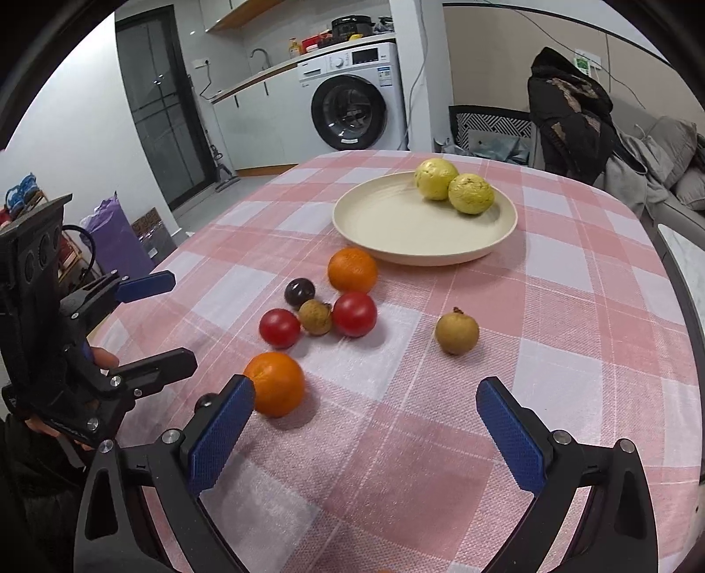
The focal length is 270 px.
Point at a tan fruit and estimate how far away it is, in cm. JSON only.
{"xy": [456, 329], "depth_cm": 15.7}
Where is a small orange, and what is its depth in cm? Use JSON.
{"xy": [351, 267], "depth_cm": 20.1}
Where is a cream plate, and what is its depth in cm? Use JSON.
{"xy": [383, 215], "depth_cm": 30.3}
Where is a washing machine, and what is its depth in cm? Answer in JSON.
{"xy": [370, 84], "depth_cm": 103.3}
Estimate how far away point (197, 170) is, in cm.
193.0
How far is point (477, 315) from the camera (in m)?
0.19
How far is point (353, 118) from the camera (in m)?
1.44
